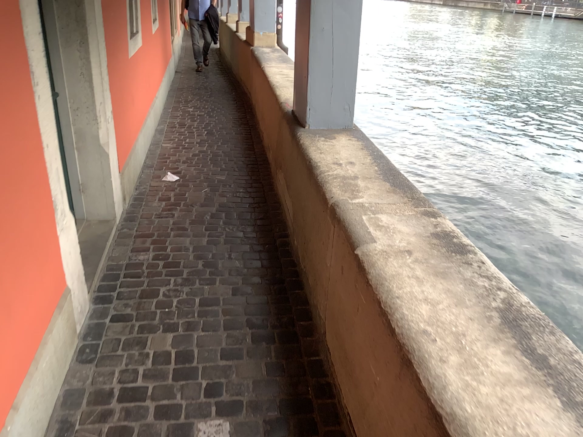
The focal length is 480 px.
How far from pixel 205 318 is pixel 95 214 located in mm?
1212

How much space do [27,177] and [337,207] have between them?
1085 mm

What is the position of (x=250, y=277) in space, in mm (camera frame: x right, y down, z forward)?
(-189, 308, 2537)

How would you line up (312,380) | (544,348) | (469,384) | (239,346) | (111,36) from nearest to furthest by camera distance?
1. (469,384)
2. (544,348)
3. (312,380)
4. (239,346)
5. (111,36)

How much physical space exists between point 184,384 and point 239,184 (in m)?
2.12

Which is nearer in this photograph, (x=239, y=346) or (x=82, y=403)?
(x=82, y=403)

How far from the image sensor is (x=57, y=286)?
69.7 inches

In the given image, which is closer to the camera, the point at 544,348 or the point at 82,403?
the point at 544,348

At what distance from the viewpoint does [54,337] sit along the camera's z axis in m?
1.71

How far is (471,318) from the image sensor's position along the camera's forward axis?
4.14ft

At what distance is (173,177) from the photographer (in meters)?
3.79

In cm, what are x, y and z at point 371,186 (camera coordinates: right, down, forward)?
(36, -14, 208)

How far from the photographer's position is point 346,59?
276 centimetres

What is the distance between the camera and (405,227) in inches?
68.5

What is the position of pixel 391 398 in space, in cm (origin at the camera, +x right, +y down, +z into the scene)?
(27, 46, 125)

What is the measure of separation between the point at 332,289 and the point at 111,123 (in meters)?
1.70

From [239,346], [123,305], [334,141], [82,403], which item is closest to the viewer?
[82,403]

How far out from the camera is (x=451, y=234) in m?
1.74

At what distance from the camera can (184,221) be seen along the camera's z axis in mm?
3117

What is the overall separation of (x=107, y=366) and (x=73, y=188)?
1171mm

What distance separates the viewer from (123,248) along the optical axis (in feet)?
9.04

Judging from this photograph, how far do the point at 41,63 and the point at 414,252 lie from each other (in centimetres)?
136

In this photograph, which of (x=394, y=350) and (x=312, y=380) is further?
(x=312, y=380)
